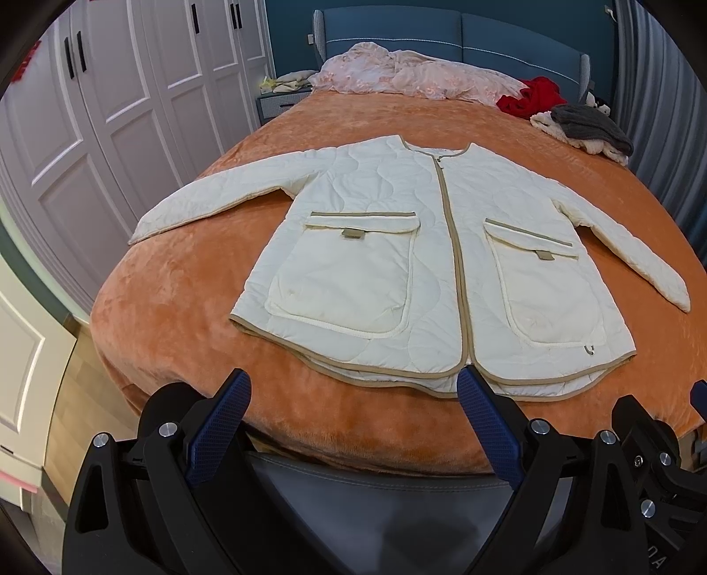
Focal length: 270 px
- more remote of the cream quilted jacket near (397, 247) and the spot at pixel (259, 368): The cream quilted jacket near (397, 247).
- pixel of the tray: Not found.
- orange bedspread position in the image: (176, 288)
